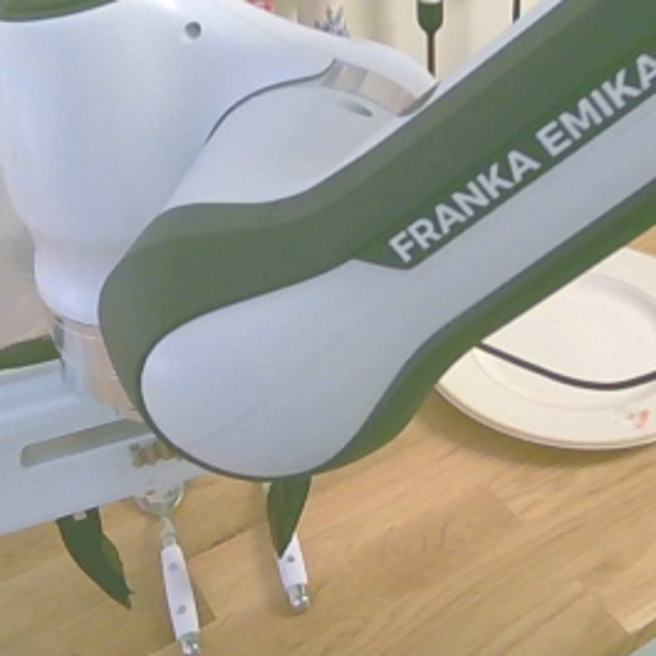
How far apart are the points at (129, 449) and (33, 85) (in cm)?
19.4
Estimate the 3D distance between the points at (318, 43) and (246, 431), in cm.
15.0
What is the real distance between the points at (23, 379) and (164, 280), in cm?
19.3
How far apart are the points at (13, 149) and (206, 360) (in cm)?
13.4
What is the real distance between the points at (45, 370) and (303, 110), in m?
0.189
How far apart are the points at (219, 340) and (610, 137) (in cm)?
11.7
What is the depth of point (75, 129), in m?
0.333
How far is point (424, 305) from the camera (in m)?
0.263
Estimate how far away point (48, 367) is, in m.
0.431
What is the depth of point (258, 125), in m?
0.324
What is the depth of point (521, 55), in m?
0.233
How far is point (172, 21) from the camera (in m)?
0.329
